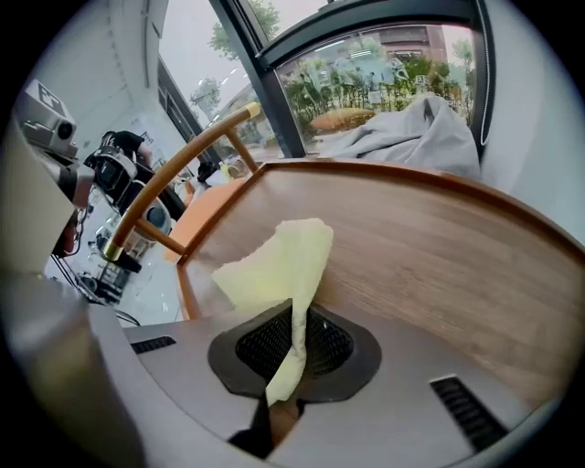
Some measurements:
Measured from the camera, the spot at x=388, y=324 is 75 mm away.
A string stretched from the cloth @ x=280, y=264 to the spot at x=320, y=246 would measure 39 mm.
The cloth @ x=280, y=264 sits 115 mm from the camera.
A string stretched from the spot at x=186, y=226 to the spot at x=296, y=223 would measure 651 mm.
